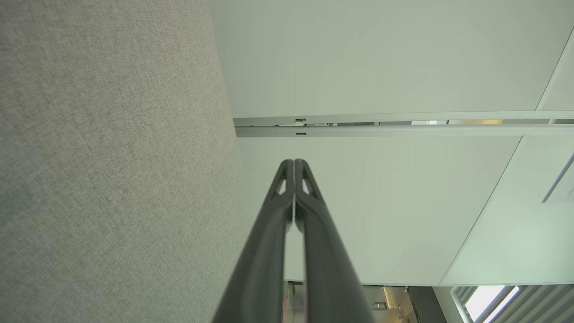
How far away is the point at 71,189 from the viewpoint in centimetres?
13.4

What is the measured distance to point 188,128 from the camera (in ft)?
0.86

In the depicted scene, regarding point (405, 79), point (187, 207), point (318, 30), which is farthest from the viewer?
point (405, 79)

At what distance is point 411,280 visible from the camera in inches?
43.76

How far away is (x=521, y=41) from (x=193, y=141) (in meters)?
0.85

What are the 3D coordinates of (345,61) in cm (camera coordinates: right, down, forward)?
(16.8, -26.4, 62.2)

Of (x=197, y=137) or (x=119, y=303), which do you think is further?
(x=197, y=137)

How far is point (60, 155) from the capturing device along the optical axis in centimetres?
12.8

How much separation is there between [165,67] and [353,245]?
3.512 ft

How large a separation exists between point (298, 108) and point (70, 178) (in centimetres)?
61.9

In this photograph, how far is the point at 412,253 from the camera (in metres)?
1.02

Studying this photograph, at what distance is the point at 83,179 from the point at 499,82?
3.029ft

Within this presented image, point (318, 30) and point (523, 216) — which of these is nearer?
point (318, 30)

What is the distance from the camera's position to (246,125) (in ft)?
2.48

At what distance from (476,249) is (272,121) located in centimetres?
111.6

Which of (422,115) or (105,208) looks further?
(422,115)

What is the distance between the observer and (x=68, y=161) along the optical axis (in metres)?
0.13

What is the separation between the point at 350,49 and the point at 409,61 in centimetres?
17.0

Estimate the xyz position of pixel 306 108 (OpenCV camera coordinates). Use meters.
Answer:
(0.063, -0.147, 0.702)

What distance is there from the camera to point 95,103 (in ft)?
0.49

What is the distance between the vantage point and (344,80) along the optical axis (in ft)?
2.13

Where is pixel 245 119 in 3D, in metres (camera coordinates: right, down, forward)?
(-0.140, -0.119, 0.741)

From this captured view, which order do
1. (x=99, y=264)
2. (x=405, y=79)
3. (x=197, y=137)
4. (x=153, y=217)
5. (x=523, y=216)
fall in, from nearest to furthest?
(x=99, y=264)
(x=153, y=217)
(x=197, y=137)
(x=405, y=79)
(x=523, y=216)
